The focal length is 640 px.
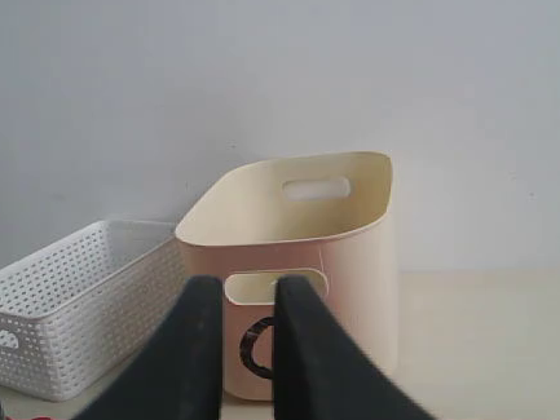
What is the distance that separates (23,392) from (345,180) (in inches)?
15.05

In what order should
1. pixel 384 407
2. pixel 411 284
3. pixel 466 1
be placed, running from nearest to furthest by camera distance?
pixel 384 407 → pixel 466 1 → pixel 411 284

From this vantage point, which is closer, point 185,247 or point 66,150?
point 185,247

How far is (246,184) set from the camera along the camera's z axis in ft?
2.27

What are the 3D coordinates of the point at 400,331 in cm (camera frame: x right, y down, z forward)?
(11.1, 11.2, 61.7)

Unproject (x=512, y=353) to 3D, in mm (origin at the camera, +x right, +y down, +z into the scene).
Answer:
(194, 118, 566)

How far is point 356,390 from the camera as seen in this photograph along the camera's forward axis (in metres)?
0.08

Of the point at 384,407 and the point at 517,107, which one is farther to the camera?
the point at 517,107

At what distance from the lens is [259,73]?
0.68 m

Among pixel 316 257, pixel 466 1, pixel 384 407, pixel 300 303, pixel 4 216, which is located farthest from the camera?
pixel 4 216

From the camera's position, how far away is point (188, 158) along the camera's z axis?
28.87 inches

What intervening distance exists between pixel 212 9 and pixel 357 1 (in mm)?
154

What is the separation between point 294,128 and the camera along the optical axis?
696 millimetres

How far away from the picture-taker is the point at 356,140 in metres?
0.69

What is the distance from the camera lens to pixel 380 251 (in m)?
0.49

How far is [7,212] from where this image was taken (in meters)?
0.81

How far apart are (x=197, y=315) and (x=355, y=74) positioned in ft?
1.94

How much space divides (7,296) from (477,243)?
1.643ft

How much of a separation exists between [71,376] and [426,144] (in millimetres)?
413

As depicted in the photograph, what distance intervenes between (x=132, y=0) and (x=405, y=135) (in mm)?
331

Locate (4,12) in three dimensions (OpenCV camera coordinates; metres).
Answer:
(-0.321, -0.230, 0.713)

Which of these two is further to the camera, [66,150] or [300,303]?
[66,150]

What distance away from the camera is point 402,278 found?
71.6 centimetres
